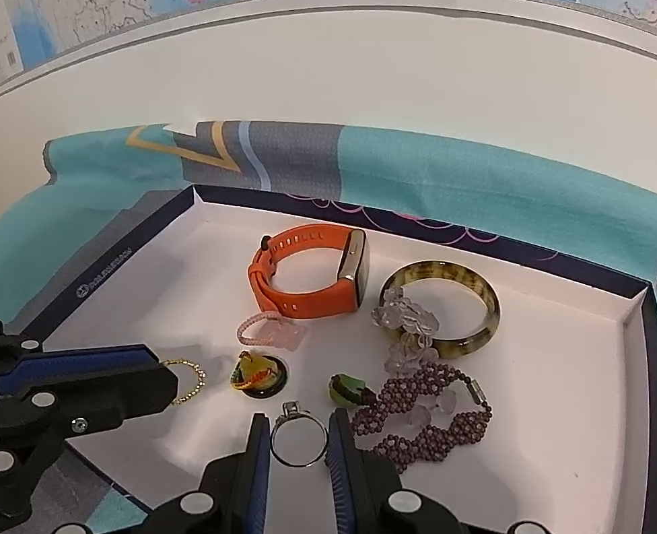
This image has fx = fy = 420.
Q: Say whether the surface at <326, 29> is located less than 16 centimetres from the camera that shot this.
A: No
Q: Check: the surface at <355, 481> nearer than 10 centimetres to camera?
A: Yes
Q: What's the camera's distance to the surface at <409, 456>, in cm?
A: About 14.4 centimetres
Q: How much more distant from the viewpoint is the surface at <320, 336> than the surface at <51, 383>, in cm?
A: About 9.9 centimetres
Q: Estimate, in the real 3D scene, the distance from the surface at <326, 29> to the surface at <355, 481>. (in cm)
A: About 29.1 centimetres
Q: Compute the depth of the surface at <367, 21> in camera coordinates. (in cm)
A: About 25.3 centimetres
